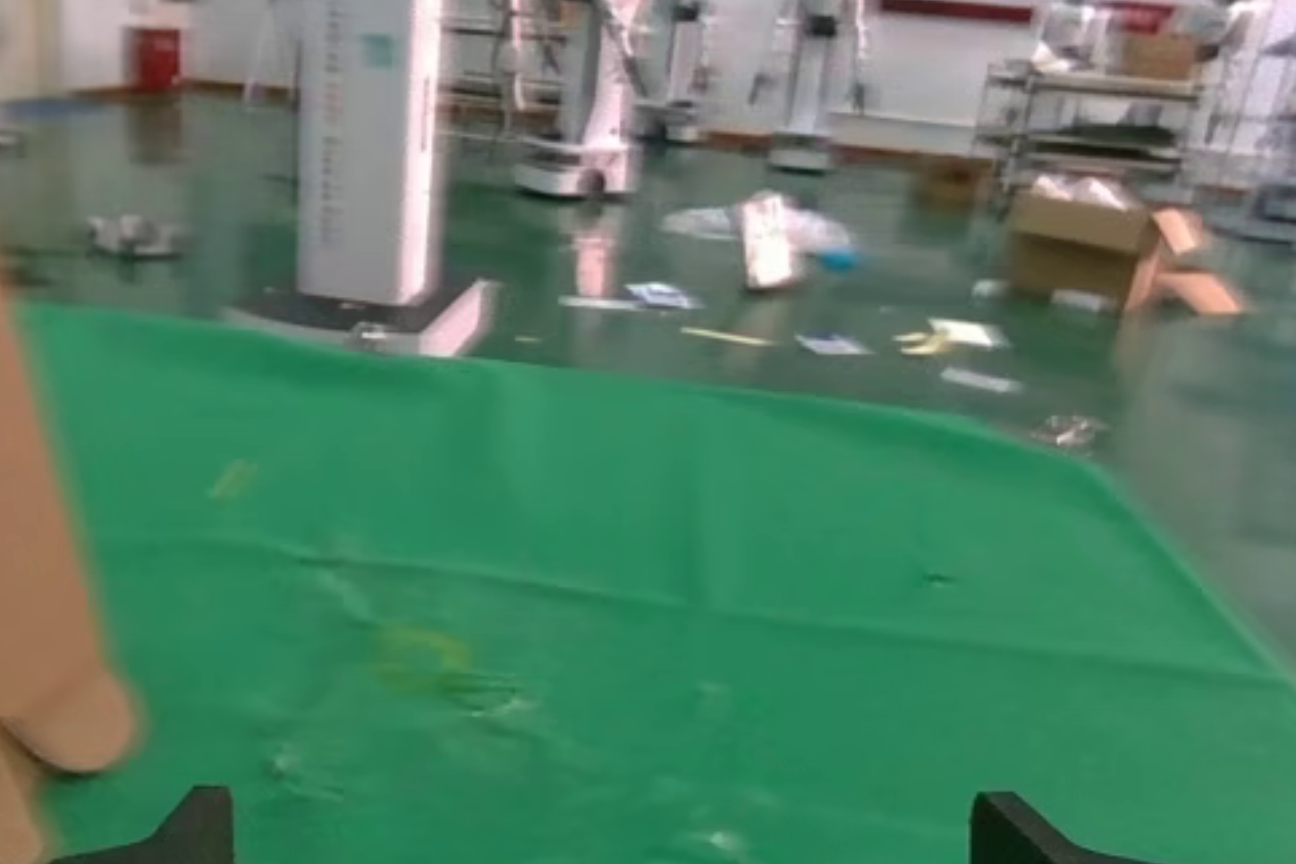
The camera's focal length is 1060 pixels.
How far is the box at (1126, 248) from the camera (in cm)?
379.5
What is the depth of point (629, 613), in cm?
52.2
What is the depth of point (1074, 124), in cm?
500.7
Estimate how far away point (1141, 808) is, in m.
0.41
